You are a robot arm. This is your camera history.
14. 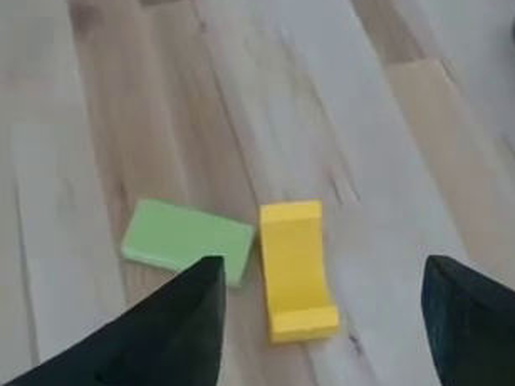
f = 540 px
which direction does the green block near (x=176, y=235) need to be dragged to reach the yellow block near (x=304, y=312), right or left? right
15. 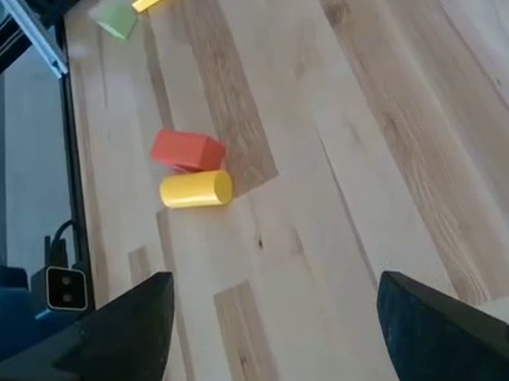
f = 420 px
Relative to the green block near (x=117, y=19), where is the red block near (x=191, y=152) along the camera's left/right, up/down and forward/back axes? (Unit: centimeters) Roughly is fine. 11 centimetres to the right; 18 centimetres down; 13 centimetres back
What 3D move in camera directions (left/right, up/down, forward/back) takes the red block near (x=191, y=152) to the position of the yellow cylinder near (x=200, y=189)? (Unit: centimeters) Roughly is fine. 1 centimetre to the right; 3 centimetres down; 1 centimetre back
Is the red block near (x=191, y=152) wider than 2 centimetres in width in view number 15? yes
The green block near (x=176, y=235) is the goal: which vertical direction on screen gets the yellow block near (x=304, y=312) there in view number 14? up
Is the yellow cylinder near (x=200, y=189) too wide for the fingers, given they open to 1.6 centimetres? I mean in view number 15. yes
